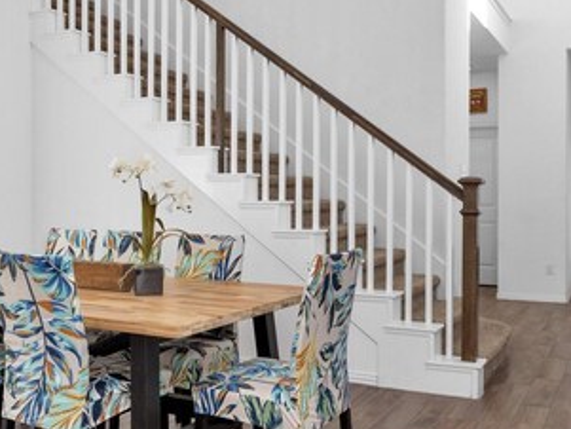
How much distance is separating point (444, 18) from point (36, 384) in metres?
3.76

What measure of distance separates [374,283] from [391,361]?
62 centimetres

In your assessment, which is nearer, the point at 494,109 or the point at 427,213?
the point at 427,213

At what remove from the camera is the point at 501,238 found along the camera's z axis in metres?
7.26

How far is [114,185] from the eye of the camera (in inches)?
198

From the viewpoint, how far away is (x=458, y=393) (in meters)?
3.72

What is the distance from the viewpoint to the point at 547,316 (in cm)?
615

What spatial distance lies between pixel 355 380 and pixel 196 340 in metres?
1.39

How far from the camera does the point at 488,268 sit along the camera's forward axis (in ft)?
26.5

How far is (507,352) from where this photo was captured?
189 inches

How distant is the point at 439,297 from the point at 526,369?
84 cm

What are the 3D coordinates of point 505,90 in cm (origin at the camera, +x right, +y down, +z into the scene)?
(240, -135, 719)

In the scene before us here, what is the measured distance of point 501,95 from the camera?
7.21 metres

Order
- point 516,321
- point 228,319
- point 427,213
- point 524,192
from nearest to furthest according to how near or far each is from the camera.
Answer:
1. point 228,319
2. point 427,213
3. point 516,321
4. point 524,192

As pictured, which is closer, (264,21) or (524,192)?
(264,21)

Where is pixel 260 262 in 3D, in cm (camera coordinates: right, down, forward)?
(-15, 31, 442)

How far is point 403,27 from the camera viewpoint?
503 cm

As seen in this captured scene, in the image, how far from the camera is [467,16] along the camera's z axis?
540 cm

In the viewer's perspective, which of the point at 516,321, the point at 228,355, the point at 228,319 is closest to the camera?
the point at 228,319

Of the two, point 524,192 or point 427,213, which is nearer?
point 427,213

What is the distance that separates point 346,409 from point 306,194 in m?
2.84

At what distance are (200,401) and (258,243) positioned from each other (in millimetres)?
2049

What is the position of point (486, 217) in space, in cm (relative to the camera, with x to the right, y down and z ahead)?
(244, 3, 802)
